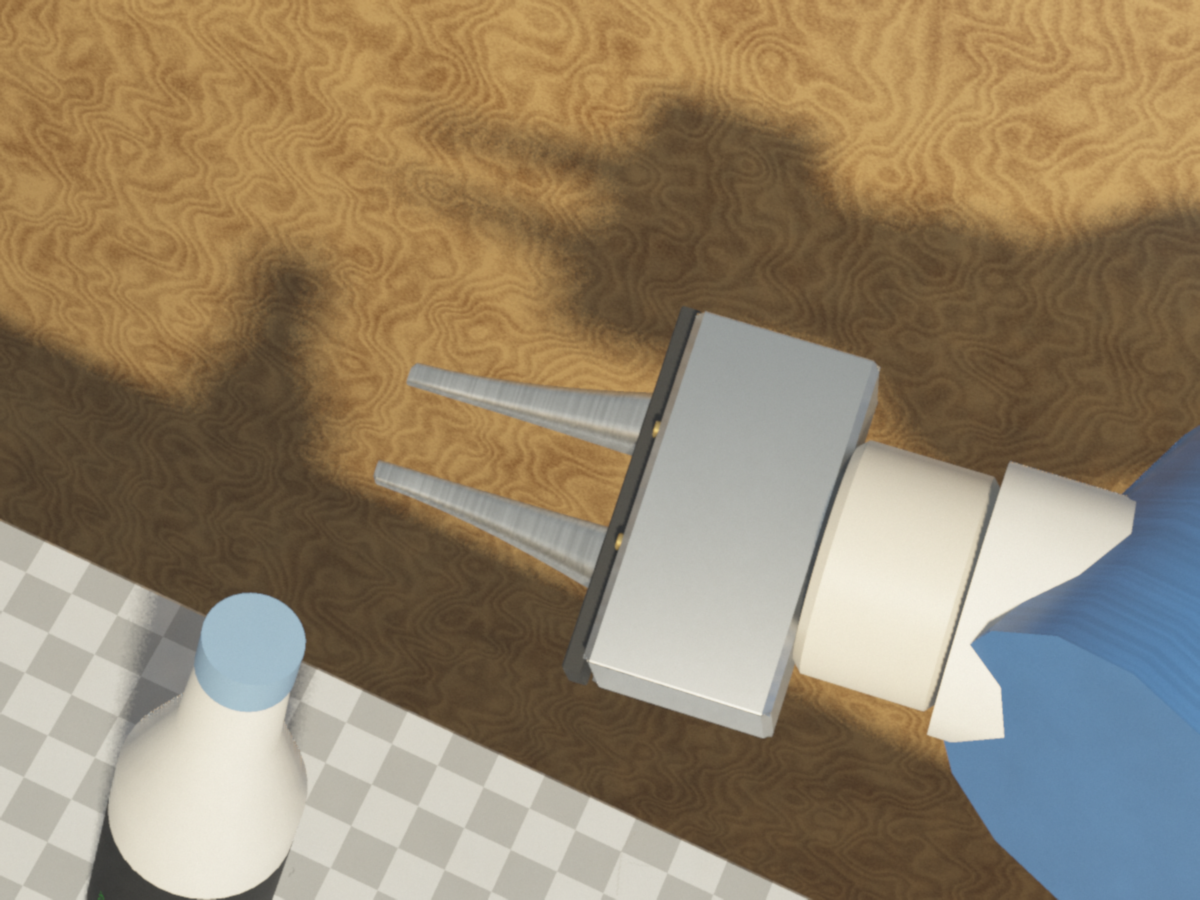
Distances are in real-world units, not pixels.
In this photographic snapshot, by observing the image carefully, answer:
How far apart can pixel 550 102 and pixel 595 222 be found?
6.4 centimetres

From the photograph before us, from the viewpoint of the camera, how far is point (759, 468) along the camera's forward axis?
0.863 metres

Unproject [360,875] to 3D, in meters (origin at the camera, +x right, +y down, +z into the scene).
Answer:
(-0.086, 0.153, 1.108)

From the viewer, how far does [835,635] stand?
847mm

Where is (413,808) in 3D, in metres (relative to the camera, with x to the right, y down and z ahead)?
(-0.068, 0.131, 1.127)

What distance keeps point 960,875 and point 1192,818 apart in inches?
27.65

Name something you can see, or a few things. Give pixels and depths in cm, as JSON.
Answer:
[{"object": "bottle", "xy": [211, 770], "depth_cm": 92.1}]

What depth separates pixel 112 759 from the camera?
1.110 meters

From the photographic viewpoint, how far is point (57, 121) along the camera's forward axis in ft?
4.279

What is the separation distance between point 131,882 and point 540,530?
0.198 m

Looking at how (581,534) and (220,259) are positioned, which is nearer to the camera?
(581,534)

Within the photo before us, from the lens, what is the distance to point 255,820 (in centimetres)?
94.0

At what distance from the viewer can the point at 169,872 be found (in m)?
0.953

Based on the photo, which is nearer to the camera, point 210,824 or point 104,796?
point 210,824

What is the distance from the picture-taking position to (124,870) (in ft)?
3.188

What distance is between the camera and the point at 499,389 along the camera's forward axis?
2.920ft

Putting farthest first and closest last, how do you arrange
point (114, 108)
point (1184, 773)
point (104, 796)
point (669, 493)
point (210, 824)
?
point (114, 108), point (104, 796), point (210, 824), point (669, 493), point (1184, 773)

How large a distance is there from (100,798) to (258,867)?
16.0 cm
